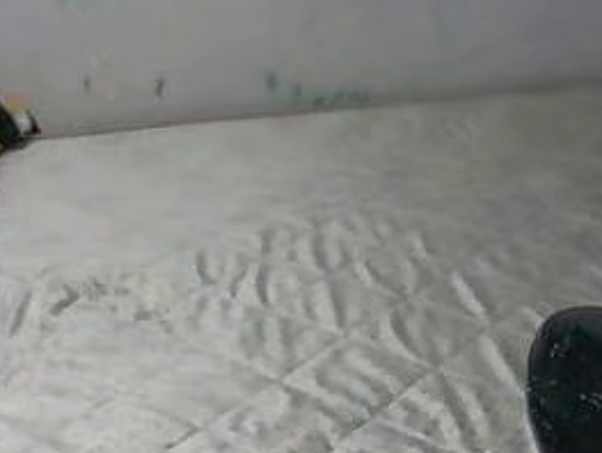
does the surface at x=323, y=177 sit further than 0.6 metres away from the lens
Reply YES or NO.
YES
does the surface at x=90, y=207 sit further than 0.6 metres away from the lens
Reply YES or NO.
YES
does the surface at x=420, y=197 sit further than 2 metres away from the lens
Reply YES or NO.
NO
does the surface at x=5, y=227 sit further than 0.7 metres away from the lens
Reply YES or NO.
YES
